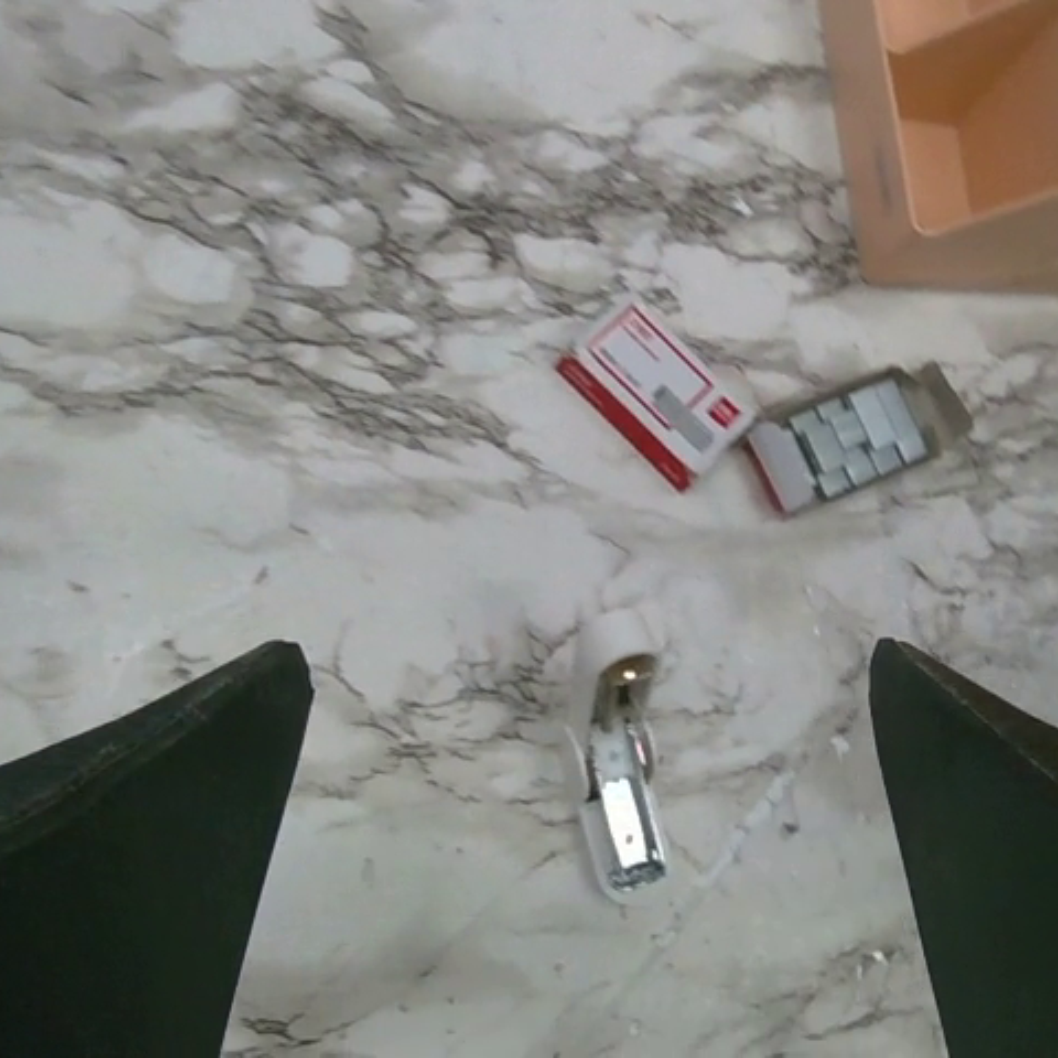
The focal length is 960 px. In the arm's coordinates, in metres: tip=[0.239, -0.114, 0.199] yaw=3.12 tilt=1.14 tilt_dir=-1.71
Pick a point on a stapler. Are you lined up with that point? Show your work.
Stapler: at (618, 761)
Going straight down, the gripper lands at: (464, 732)
Gap right in the image ≈ 0.048 m
Gap up in the image ≈ -0.010 m
Image right, in the arm's axes = (cos(yaw), sin(yaw)) = (cos(3.12), sin(3.12)) = (-1.000, 0.022)
Image up, in the arm's axes = (-sin(yaw), cos(yaw)) = (-0.022, -1.000)
Move = gap right × image right + gap up × image up = 0.048 × (-1.000, 0.022) + (-0.010) × (-0.022, -1.000) = (-0.048, 0.011) m
Target = tip + move = (0.239, -0.114) + (-0.048, 0.011) = (0.191, -0.103) m
Distance to move = √((-0.048)² + 0.011²) = 0.049 m
Lined up (within 0.02 m)? 0.049 ≥ 0.02, so no
